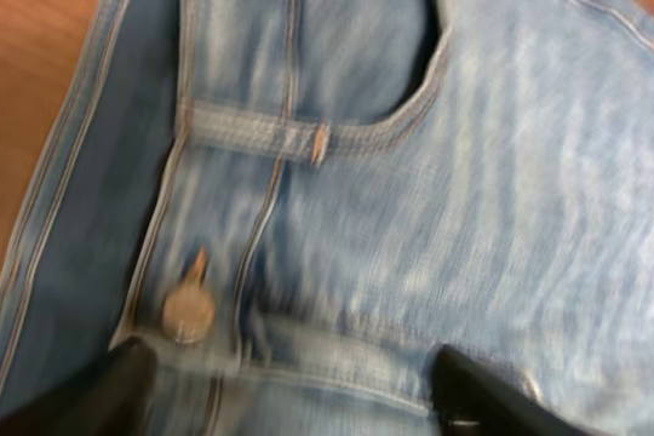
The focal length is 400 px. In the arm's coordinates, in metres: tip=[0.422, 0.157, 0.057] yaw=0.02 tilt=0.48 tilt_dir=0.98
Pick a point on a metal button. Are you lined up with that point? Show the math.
Metal button: at (188, 307)
Spot straight below the gripper: (244, 294)
Offset right in the picture ≈ -0.021 m
Offset up in the picture ≈ -0.004 m
Picture right, in the arm's axes = (cos(yaw), sin(yaw)) = (cos(0.02), sin(0.02)) = (1.000, 0.020)
Picture up, in the arm's axes = (-sin(yaw), cos(yaw)) = (-0.020, 1.000)
Move = offset right × picture right + offset up × picture up = -0.021 × (1.000, 0.020) + (-0.004) × (-0.020, 1.000) = (-0.021, -0.004) m
Goal = tip + move = (0.422, 0.157) + (-0.021, -0.004) = (0.401, 0.153) m
Length of the move = √((-0.021)² + (-0.004)²) = 0.021 m
Lined up (within 0.02 m)? 0.021 ≥ 0.02, so no
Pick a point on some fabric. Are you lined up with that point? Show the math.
Fabric: at (411, 162)
Spot straight below the gripper: (244, 294)
Offset right in the picture ≈ 0.075 m
Offset up in the picture ≈ 0.054 m
Picture right, in the arm's axes = (cos(yaw), sin(yaw)) = (cos(0.02), sin(0.02)) = (1.000, 0.020)
Picture up, in the arm's axes = (-sin(yaw), cos(yaw)) = (-0.020, 1.000)
Move = offset right × picture right + offset up × picture up = 0.075 × (1.000, 0.020) + 0.054 × (-0.020, 1.000) = (0.074, 0.056) m
Goal = tip + move = (0.422, 0.157) + (0.074, 0.056) = (0.496, 0.213) m
Length of the move = √(0.074² + 0.056²) = 0.093 m
Lined up (within 0.02 m)? 0.093 ≥ 0.02, so no
